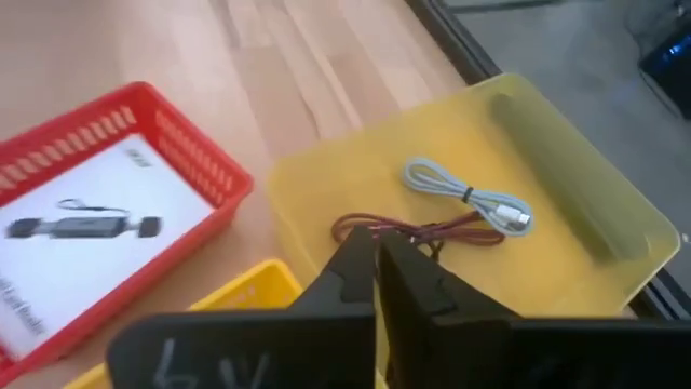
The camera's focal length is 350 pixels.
measured fingertip distance to the red basket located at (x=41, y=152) (metres) ... 0.21
measured fingertip distance to the yellow bin located at (x=267, y=287) (metres) ... 0.11
